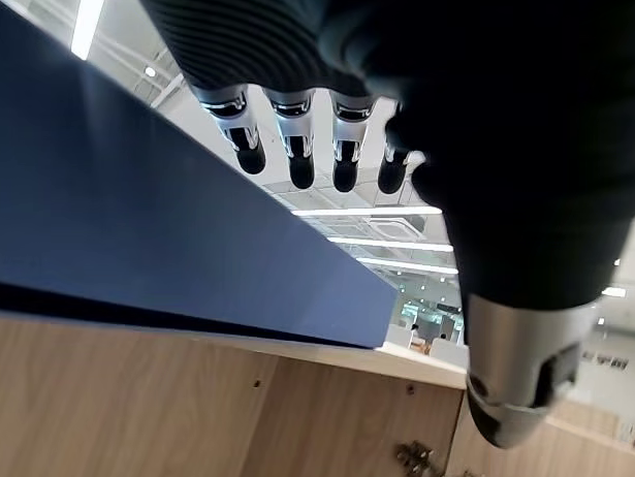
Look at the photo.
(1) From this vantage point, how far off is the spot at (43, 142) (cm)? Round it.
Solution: around 7 centimeters
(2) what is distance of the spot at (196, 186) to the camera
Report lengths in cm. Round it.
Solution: around 10 centimeters
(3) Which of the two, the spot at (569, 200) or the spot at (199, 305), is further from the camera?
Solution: the spot at (199, 305)
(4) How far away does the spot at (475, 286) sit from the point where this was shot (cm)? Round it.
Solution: around 7 centimeters
